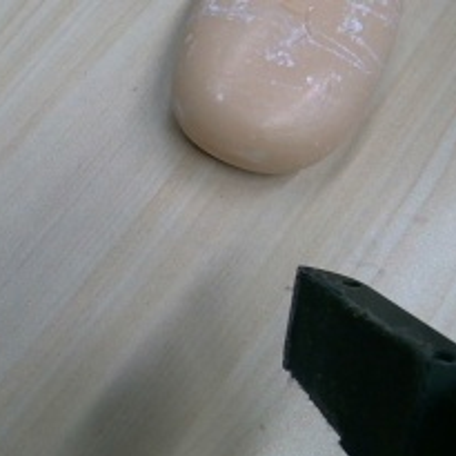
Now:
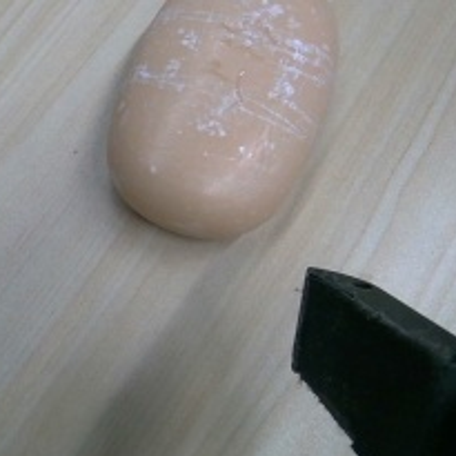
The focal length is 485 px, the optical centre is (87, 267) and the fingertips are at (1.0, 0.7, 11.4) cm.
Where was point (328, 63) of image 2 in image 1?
[395, 4]
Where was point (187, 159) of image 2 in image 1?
[255, 87]
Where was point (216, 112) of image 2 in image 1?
[285, 43]
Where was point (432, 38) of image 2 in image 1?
out of view
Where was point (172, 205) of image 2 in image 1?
[236, 133]
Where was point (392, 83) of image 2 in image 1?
[452, 36]
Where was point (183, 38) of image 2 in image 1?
out of view
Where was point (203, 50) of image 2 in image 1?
out of view
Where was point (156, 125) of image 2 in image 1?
[225, 54]
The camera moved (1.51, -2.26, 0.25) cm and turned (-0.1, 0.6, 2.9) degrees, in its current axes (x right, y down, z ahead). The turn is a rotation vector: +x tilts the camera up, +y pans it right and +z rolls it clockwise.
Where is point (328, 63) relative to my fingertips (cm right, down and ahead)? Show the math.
Same point in image 1: (395, 4)
Lens distortion: small
Without the rotation = (395, 4) rotated by (0.1, -0.6, -2.9) degrees = (375, -10)
Disparity in y = -10 - 63 = -73 px
Pixels from centre = -10 - 267 = -277 px
Depth = (focal length * move down - pixels from centre * move ahead) / disparity = (485 * (-2.26) - (-277) * 0.25) / (-73) = (-1096.1 - (-69.25)) / (-73) = -1026.85 / (-73) = 14.1 cm
Right of the camera = (x - centre x) * depth / focal length = (328 - 87) * 14.1 / 485 = 7.0 cm
Down from the camera = (y - centre y) * depth / focal length = (63 - 267) * 14.1 / 485 = -5.9 cm
From the fingertips = (right, down, depth) - fingertips = (7.0, -5.9, 14.1) - (1.0, 0.7, 11.4) = (6.0, -6.6, 2.7) cm
Would closing now pinch that exact spot? no
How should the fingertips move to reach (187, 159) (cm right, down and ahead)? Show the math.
Same point in image 1: (255, 87)
Lens distortion: small
Without the rotation = (255, 87) rotated by (0.1, -0.6, -2.9) degrees = (240, 79)
Disparity in y = 79 - 159 = -80 px
Pixels from centre = 79 - 267 = -188 px
Depth = (focal length * move down - pixels from centre * move ahead) / disparity = (485 * (-2.26) - (-188) * 0.25) / (-80) = (-1096.1 - (-47)) / (-80) = -1049.1 / (-80) = 13.1 cm
Right of the camera = (x - centre x) * depth / focal length = (187 - 87) * 13.1 / 485 = 2.7 cm
Down from the camera = (y - centre y) * depth / focal length = (159 - 267) * 13.1 / 485 = -2.9 cm
From the fingertips = (right, down, depth) - fingertips = (2.7, -2.9, 13.1) - (1.0, 0.7, 11.4) = (1.7, -3.6, 1.7) cm
Would closing now pinch that exact spot? no
